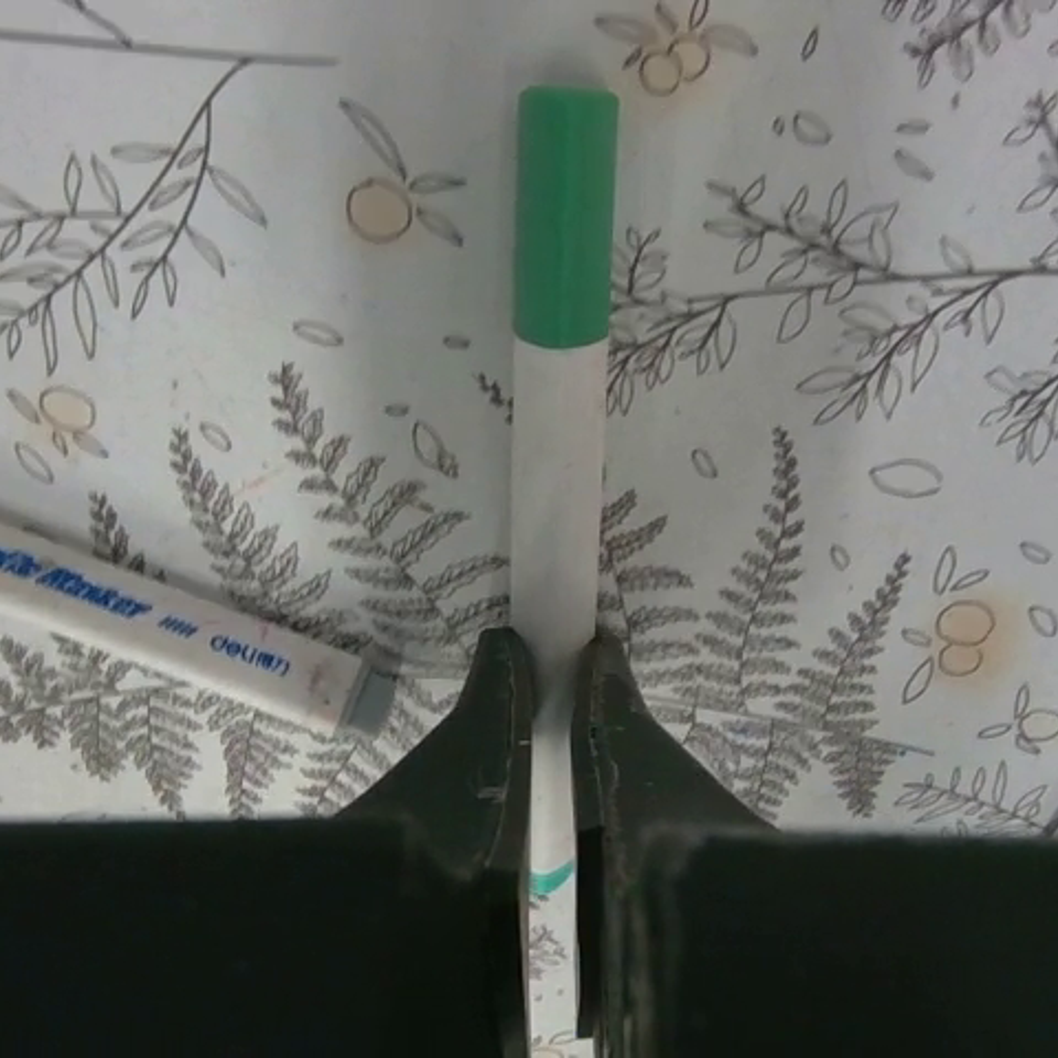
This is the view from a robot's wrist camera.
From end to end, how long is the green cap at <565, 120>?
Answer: 30 mm
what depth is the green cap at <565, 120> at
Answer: 112 mm
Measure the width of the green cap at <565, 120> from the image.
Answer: 12 mm
